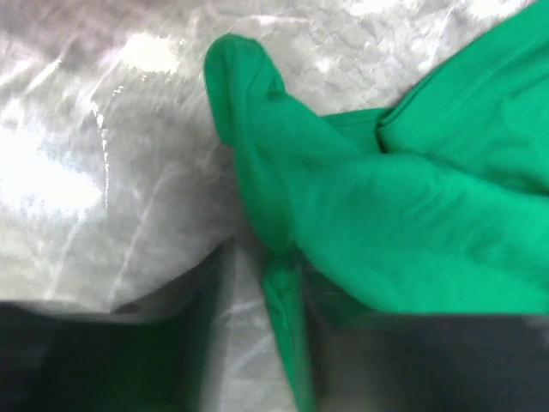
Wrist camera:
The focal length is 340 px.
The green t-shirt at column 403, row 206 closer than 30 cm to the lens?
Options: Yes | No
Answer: Yes
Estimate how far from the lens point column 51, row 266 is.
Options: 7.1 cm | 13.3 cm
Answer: 13.3 cm
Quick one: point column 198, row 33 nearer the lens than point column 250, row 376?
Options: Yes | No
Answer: Yes
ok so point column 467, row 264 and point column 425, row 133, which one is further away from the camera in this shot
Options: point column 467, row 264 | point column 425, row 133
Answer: point column 467, row 264
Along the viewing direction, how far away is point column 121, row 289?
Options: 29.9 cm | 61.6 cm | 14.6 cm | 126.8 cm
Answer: 14.6 cm
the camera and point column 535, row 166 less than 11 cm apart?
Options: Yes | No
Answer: No
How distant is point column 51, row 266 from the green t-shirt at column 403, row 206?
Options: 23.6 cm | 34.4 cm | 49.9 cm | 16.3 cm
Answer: 16.3 cm
